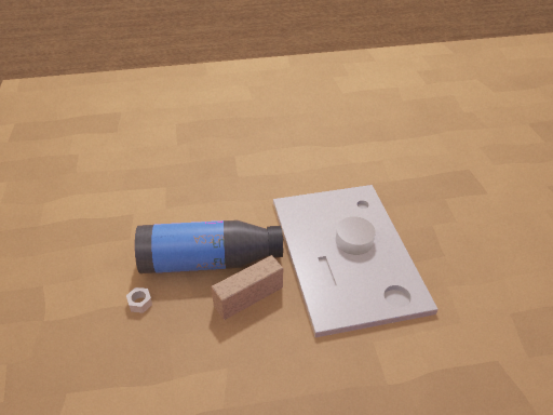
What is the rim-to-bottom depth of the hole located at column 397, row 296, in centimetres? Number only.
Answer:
0.7
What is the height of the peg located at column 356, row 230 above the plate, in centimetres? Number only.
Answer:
1.5
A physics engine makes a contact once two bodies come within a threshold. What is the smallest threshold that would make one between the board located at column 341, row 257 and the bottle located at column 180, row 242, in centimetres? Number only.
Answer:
0.7
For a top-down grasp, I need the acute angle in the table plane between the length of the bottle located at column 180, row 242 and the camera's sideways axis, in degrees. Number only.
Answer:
5
